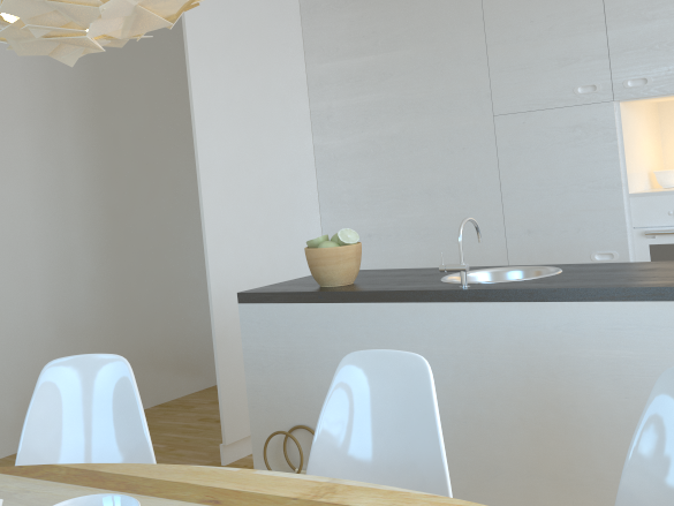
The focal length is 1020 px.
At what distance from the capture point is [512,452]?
3.18m

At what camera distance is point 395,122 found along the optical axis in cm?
533

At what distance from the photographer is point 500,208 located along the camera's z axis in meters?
5.06

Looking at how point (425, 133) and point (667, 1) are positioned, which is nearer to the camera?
point (667, 1)

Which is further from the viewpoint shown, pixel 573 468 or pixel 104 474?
pixel 573 468

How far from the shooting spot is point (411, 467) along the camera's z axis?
2.48 meters

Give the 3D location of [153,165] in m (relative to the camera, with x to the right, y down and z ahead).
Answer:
(-1.18, -0.56, 6.51)

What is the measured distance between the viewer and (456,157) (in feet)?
16.9

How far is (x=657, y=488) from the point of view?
6.97 feet

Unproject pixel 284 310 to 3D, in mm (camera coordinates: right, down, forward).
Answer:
(-187, 200, 3605)

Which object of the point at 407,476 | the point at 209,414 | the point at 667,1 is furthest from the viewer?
the point at 209,414

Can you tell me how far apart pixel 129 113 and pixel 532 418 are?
3979mm

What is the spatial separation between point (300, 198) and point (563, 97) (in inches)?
60.0

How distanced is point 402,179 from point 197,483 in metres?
3.34

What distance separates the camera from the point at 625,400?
2.96 meters

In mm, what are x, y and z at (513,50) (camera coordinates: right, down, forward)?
(855, -983, 4916)

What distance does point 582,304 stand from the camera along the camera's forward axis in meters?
2.99

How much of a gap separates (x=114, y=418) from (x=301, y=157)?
2.86m

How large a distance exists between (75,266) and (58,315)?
0.30 meters

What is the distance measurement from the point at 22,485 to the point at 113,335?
3.96 metres

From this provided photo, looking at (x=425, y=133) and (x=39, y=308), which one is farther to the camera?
(x=39, y=308)

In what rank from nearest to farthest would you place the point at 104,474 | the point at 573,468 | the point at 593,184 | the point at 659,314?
the point at 104,474 → the point at 659,314 → the point at 573,468 → the point at 593,184

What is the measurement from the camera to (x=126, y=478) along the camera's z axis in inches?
89.5
